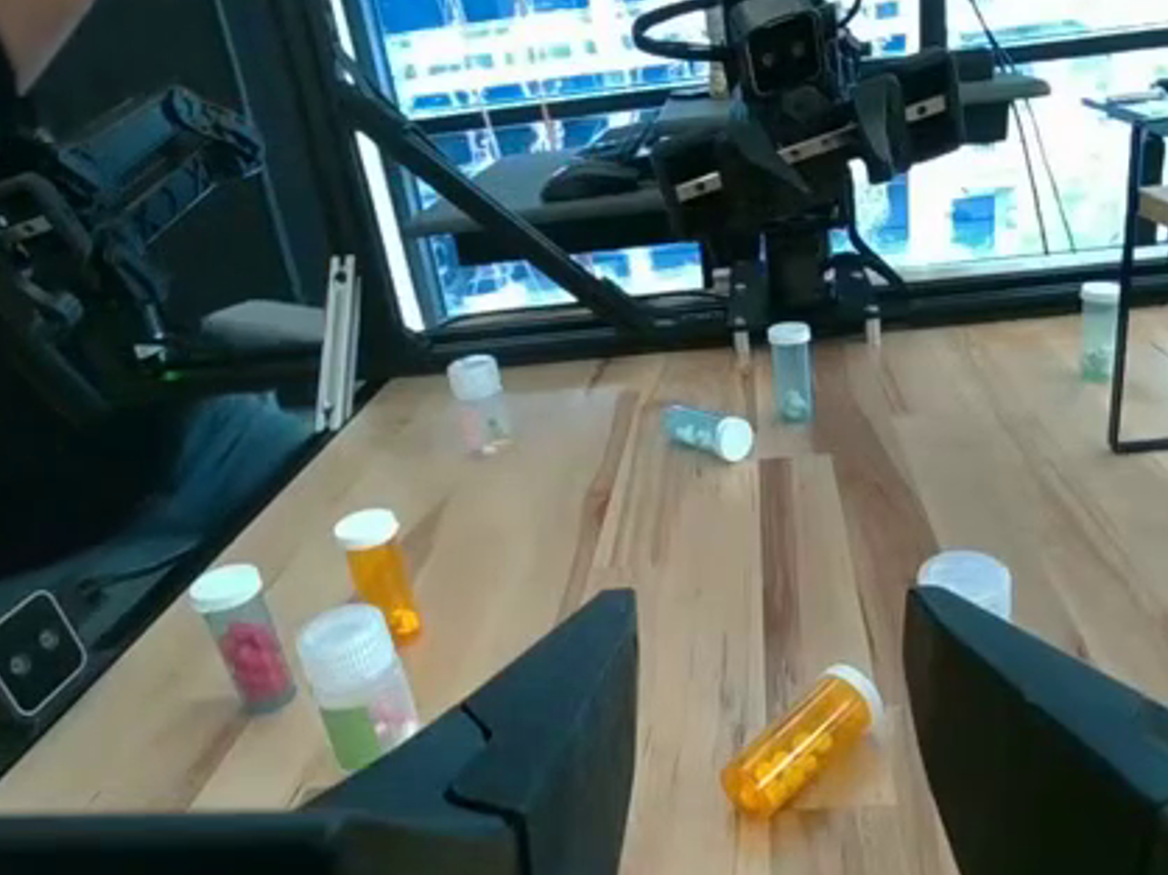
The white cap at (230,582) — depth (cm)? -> 36.9 cm
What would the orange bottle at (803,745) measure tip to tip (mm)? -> 67 mm
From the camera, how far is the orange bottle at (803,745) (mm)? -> 317 mm
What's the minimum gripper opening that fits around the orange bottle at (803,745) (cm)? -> 2.3 cm
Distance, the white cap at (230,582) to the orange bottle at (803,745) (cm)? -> 24.0 cm
